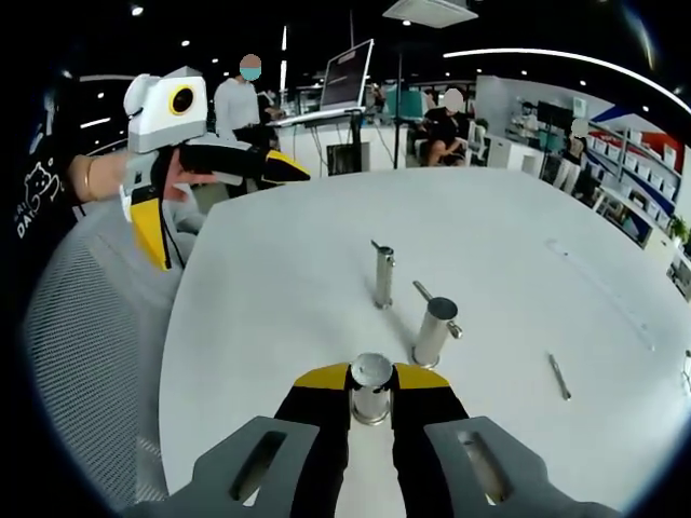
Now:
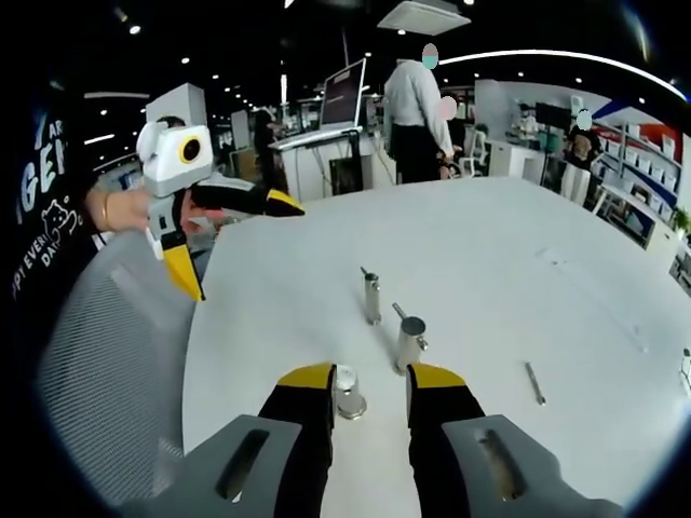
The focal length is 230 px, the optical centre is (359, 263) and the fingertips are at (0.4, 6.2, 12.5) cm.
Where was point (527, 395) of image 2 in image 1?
[551, 389]
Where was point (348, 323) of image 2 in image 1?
[354, 305]
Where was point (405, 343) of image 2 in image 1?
[431, 329]
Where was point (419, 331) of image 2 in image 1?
[450, 315]
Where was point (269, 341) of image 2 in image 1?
[262, 323]
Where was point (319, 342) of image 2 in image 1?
[320, 326]
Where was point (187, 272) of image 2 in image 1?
[153, 232]
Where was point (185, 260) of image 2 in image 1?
[153, 217]
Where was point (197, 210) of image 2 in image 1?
[184, 175]
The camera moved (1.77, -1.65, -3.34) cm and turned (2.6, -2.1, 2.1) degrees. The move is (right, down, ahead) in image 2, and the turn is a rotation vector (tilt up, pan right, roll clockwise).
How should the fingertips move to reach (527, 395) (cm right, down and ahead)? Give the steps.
In image 1: (551, 389)
Lens distortion: too large to triangulate
Estimated depth ≈ 14.7 cm
Right of the camera ≈ 16.0 cm
Down from the camera ≈ 12.7 cm
From the fingertips = (right, down, depth) - fingertips = (16.0, 12.7, 14.7) - (0.4, 6.2, 12.5) = (15.6, 6.5, 2.2) cm
Between the fingers? no
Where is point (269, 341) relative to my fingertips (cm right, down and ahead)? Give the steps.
In image 1: (262, 323)
Lens distortion: small
With the camera's turn undone = (262, 323) rotated by (-2.6, 2.1, -2.1) degrees = (273, 337)
Disparity in x = 273 - 269 = 4 px, too small to triangulate
Estimated depth ≈ 23.2 cm
Right of the camera ≈ -10.1 cm
Down from the camera ≈ 8.8 cm
From the fingertips = (right, down, depth) - fingertips = (-10.1, 8.8, 23.2) - (0.4, 6.2, 12.5) = (-10.5, 2.6, 10.7) cm
Between the fingers? no
